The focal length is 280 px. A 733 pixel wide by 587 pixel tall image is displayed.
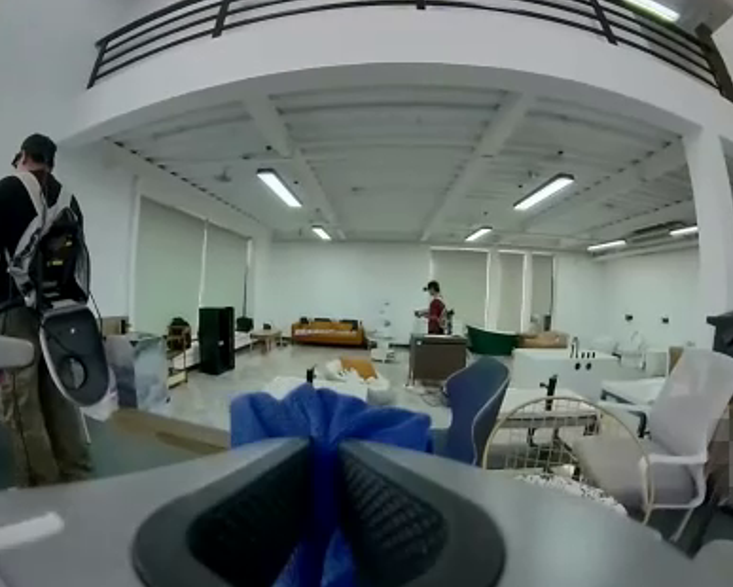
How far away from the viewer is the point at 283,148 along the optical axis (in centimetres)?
250.0

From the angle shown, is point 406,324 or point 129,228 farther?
point 406,324

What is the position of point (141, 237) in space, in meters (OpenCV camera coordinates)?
(-2.821, -0.741, 2.947)

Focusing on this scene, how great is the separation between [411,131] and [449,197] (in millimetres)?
1594

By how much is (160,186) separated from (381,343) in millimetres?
4699

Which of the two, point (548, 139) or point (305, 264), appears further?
point (305, 264)

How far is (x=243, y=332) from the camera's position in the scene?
5.50m

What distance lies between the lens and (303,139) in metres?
2.61

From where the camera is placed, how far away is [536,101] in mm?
1895

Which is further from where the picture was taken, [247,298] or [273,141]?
[247,298]

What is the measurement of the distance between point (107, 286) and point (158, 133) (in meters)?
1.74

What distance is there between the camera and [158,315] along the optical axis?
3346 millimetres

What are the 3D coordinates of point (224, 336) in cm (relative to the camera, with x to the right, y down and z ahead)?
(-224.4, 67.7, 417.3)

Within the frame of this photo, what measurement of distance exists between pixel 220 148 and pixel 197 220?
1929 millimetres

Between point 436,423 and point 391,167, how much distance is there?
9.573ft

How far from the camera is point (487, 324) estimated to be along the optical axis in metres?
5.58

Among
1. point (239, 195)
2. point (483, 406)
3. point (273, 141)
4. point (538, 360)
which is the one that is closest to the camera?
point (483, 406)

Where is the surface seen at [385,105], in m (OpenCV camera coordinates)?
(0.186, -1.519, 2.113)

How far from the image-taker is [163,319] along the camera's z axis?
3.47 metres

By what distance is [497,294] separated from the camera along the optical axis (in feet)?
18.04

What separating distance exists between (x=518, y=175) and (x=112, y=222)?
187.59 inches

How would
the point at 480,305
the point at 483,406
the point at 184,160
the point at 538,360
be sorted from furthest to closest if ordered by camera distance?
the point at 480,305, the point at 538,360, the point at 184,160, the point at 483,406

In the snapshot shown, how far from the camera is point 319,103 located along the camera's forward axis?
6.769ft
